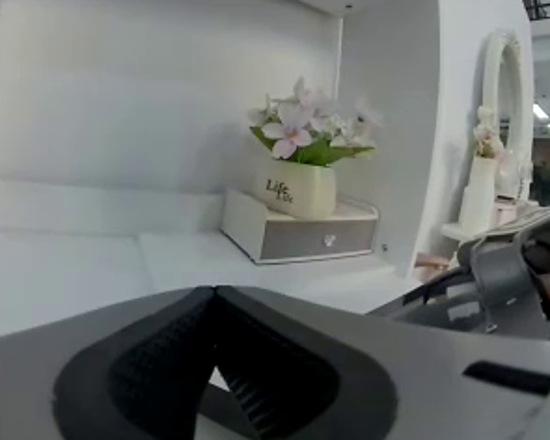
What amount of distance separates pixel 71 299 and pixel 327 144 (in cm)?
37.2

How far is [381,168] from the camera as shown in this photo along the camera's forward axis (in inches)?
19.90

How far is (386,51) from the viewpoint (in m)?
0.461

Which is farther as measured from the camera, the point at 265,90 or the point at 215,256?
the point at 265,90

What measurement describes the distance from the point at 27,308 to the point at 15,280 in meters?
0.053

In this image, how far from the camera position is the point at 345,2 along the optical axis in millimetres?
460

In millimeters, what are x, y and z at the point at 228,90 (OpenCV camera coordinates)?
(-79, -234, 468)

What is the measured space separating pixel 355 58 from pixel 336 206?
0.996ft

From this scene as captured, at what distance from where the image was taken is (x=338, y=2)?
46.3cm

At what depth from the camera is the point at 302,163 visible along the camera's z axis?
1.323ft

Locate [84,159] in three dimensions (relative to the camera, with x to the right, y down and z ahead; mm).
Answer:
(-302, -86, 377)

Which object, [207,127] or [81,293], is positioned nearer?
[81,293]

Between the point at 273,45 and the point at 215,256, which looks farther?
the point at 273,45

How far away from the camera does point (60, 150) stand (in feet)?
1.155

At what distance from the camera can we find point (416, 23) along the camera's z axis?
0.401m

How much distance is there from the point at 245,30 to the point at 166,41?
0.510ft

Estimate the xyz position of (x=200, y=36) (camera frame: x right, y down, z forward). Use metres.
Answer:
(-0.121, -0.319, 0.410)

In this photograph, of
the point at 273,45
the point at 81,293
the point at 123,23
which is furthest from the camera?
the point at 273,45

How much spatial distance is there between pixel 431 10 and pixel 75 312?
0.647 metres

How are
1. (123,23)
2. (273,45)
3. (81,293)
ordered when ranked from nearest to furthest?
(81,293), (123,23), (273,45)

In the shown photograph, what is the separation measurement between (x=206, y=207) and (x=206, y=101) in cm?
19.1

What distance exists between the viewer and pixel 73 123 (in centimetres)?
35.0

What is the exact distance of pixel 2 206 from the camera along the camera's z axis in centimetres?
30.5
